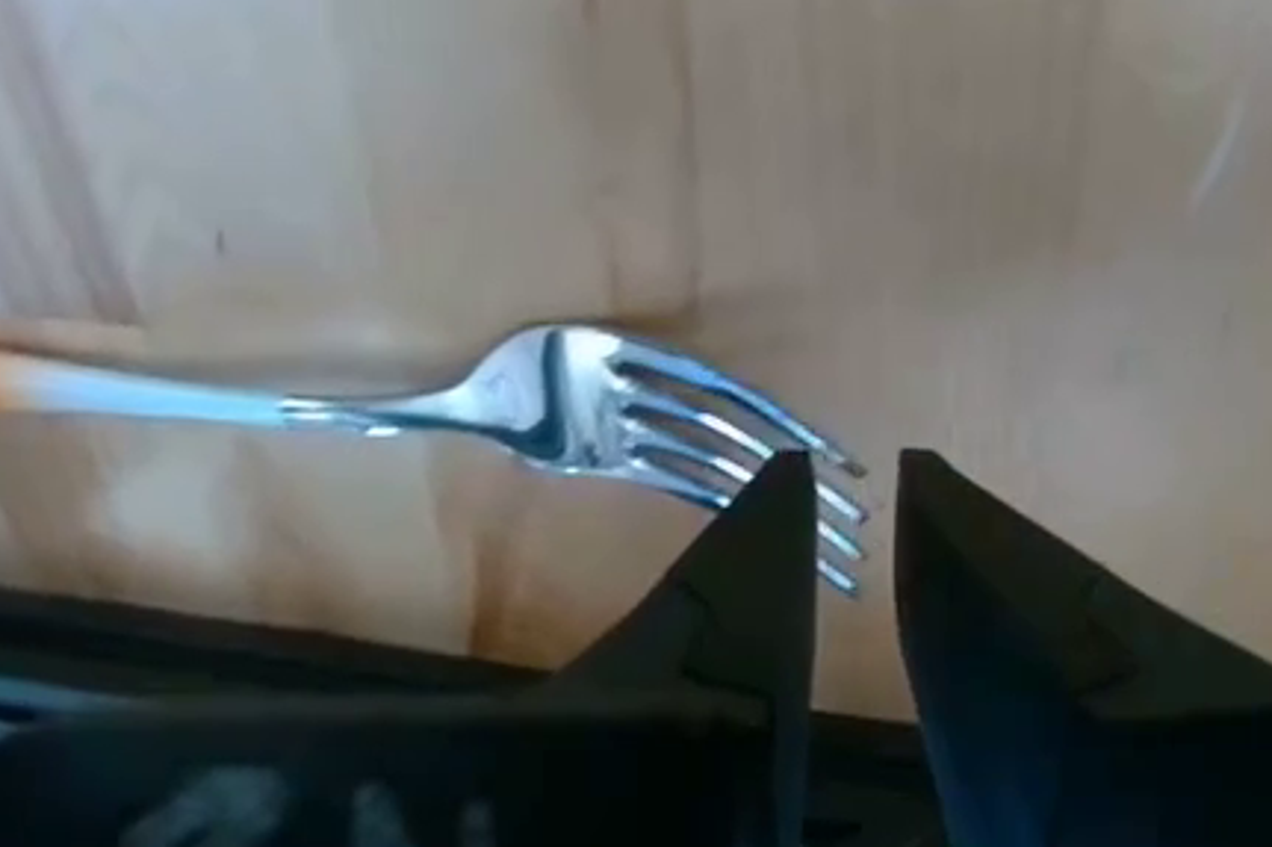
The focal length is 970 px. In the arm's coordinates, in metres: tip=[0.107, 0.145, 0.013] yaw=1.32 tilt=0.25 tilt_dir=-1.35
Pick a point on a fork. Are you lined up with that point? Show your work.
Fork: pixel (565, 396)
Spot straight below the gripper: (893, 395)
Offset right in the image ≈ -0.045 m
Offset up in the image ≈ -0.004 m
Image right, in the arm's axes = (cos(yaw), sin(yaw)) = (cos(1.32), sin(1.32)) = (0.248, 0.969)
Image up, in the arm's axes = (-sin(yaw), cos(yaw)) = (-0.969, 0.248)
Move = offset right × image right + offset up × image up = -0.045 × (0.248, 0.969) + (-0.004) × (-0.969, 0.248) = (-0.007, -0.045) m
New position = tip + move = (0.107, 0.145) + (-0.007, -0.045) = (0.100, 0.100) m
Length of the move = √((-0.007)² + (-0.045)²) = 0.046 m
Lined up (within 0.02 m)? 0.046 ≥ 0.02, so no
